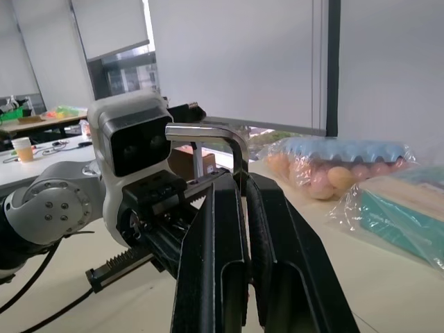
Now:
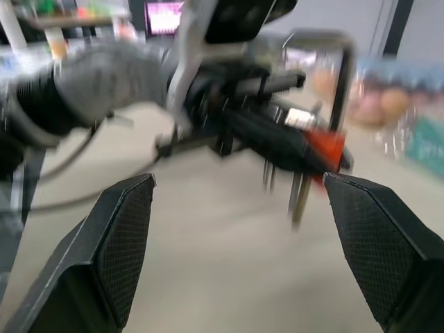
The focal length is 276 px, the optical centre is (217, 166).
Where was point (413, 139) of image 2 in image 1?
[361, 212]
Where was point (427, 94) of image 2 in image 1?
[365, 165]
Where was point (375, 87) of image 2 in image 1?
[321, 165]
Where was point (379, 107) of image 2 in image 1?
[328, 183]
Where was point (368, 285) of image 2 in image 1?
on the gripper
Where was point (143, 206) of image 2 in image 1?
on the gripper
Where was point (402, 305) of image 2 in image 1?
on the gripper
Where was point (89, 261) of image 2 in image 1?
on the gripper
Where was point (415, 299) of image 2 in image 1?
on the gripper
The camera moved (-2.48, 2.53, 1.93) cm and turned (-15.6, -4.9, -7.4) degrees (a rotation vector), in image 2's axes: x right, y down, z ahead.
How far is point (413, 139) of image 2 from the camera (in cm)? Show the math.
Same point in image 1: (361, 212)
Lens distortion: small
With the camera's turn undone = (361, 212) rotated by (15.6, 4.9, 7.4) degrees = (387, 157)
Parallax in x = 387 − 413 = -26 px
Pixels from centre = 387 − 217 = 170 px
Depth = (focal length × move right − pixels from centre × move ahead) / parallax = (276 × (-2.48) − 170 × 1.93) / (-26) = (-684.48 − 328.1) / (-26) = -1012.58 / (-26) = 38.9 cm
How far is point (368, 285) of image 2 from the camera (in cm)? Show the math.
Same point in image 1: it moves with the camera, so can't triangulate
Estimated depth ≈ 7.5 cm
